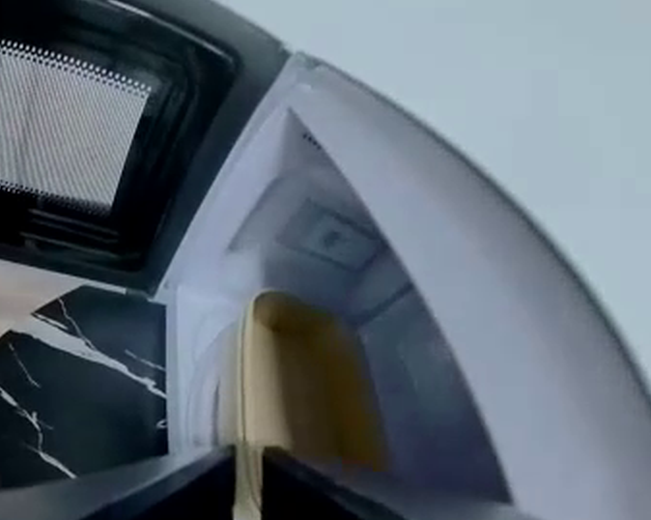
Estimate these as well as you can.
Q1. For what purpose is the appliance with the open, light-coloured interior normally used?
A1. It is normally used for heating or cooking food.

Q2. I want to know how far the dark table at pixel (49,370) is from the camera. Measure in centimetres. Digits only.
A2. 14.5

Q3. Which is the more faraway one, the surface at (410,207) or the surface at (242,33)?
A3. surface at (242,33)

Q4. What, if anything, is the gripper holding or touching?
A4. The rim of a yellow container.

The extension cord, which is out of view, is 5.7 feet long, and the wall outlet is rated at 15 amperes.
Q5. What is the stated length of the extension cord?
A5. 5.7 feet.

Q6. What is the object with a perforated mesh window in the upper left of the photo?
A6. It is the open door of a microwave oven.

